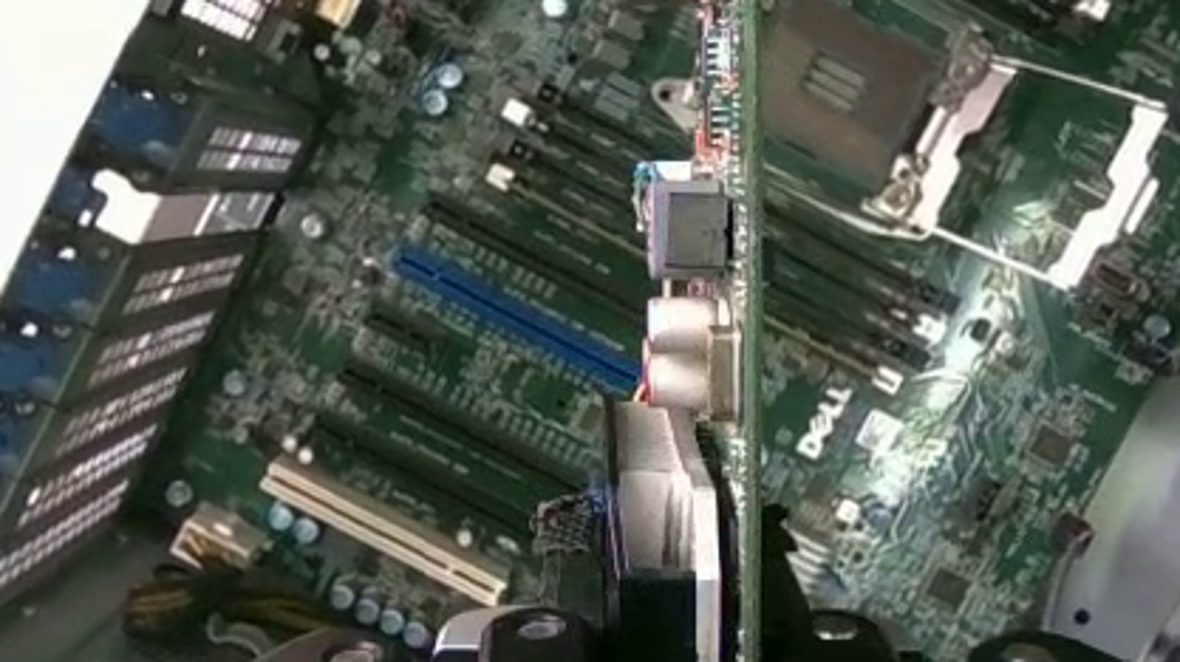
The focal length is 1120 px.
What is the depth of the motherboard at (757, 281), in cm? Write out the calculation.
Actual size ≈ 30.0 cm
Edges: (296, 57), (1113, 454)
Size in pixels = √((1113 - 296)² + (454 - 57)²) = 908 px
Distance from the camera = focal length × actual size / size in pixels = 1120 × 30.0 / 908 = 37.0 cm
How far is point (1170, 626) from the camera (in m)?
0.39
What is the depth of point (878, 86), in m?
0.36
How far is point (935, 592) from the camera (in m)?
0.37
